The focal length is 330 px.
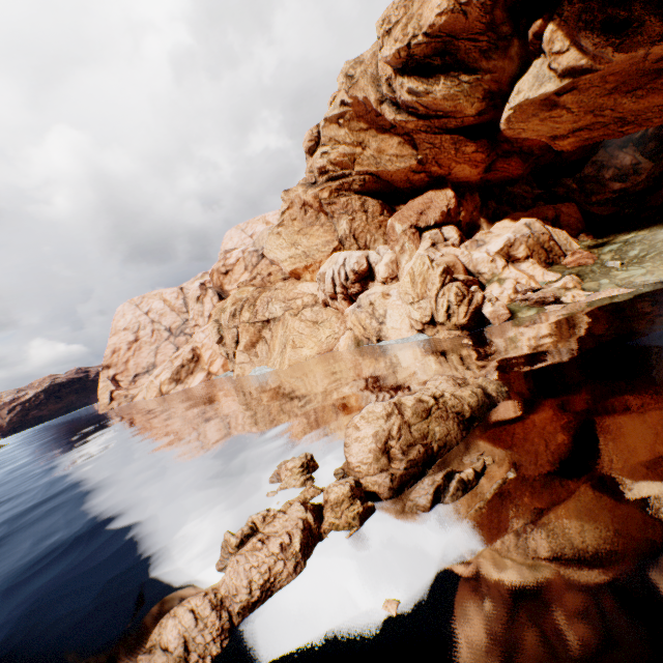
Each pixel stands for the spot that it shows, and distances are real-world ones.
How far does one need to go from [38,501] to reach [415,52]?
1883 inches

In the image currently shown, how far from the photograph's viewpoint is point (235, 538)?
434 inches

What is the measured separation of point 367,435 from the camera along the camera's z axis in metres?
12.7

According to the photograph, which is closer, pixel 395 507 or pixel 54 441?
pixel 395 507

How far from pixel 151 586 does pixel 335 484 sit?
7106 mm

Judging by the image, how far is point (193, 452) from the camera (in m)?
24.6

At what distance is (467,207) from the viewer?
44469 mm

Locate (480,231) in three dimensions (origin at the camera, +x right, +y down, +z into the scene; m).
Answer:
(18.30, -12.31, 40.81)

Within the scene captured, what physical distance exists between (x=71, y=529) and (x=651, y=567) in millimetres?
24581

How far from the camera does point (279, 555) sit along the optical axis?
385 inches

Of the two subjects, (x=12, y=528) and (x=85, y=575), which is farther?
(x=12, y=528)

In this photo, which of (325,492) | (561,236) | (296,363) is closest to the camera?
(325,492)

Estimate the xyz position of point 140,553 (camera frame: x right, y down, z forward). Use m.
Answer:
(-7.88, 9.16, 13.67)

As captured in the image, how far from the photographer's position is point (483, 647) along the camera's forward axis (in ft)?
20.7

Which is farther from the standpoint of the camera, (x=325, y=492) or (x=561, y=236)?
(x=561, y=236)

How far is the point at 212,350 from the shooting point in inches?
2822

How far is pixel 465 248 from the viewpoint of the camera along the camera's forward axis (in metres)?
39.4

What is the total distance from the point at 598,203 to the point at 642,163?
955cm

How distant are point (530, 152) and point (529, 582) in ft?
147

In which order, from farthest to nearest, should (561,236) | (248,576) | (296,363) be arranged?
(296,363)
(561,236)
(248,576)

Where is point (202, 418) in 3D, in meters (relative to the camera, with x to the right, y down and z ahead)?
(-13.63, 9.14, 35.03)

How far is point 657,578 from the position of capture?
6418mm

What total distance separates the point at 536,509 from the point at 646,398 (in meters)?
6.99
